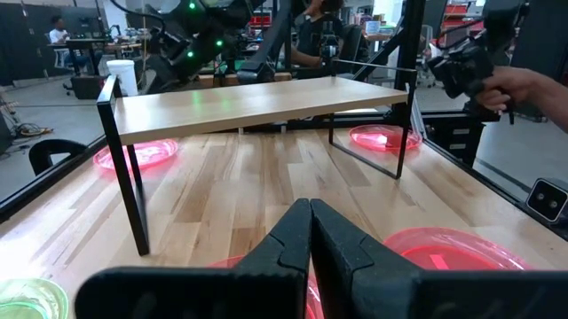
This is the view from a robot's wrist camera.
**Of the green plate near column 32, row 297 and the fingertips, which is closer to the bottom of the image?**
The green plate near column 32, row 297 is closer to the bottom edge than the fingertips.

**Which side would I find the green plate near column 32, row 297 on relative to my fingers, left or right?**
The green plate near column 32, row 297? left.

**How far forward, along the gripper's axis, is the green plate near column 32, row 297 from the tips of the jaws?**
4.8 inches in the pointing direction.

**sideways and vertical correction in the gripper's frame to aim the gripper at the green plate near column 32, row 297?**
Shift 10.4 inches to the left and 6.6 inches down.

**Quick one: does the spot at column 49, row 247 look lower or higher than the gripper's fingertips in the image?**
The spot at column 49, row 247 is lower in the image.

